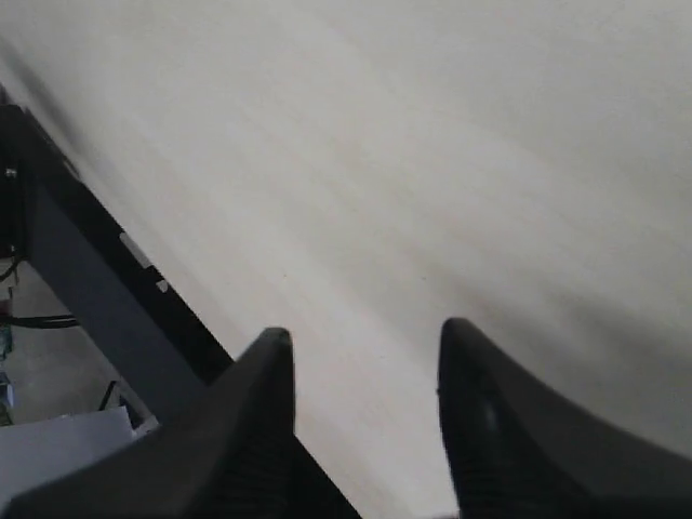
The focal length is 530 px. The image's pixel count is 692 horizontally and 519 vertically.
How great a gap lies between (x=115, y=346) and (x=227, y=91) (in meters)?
0.240

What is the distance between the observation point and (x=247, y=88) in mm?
237

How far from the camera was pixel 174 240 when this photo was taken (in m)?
0.308

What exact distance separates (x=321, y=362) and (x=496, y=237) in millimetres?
105

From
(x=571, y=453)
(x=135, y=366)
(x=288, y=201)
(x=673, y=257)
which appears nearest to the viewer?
(x=571, y=453)

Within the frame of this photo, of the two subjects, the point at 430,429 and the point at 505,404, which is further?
the point at 430,429

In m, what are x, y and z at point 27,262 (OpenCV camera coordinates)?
(-0.258, 0.019, 0.437)

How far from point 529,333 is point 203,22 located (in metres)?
0.198

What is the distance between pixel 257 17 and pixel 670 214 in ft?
0.559

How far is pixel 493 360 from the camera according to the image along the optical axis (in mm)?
94

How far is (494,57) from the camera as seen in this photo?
0.157 m

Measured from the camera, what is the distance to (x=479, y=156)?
0.166 meters

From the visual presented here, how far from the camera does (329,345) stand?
230 mm

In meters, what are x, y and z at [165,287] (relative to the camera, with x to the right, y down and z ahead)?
(-0.118, 0.032, 0.353)

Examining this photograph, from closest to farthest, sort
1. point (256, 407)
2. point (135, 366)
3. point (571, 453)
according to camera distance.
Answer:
point (571, 453) → point (256, 407) → point (135, 366)

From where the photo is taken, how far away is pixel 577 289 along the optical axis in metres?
0.153

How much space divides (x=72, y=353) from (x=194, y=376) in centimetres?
241.2

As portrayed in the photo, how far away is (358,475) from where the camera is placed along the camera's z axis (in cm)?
23.3

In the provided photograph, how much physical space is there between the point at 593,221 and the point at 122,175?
283 mm

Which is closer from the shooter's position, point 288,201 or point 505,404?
point 505,404

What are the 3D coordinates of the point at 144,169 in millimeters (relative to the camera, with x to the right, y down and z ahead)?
(-118, -41, 316)

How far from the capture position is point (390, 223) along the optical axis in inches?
7.68

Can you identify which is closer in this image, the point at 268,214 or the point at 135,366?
the point at 268,214
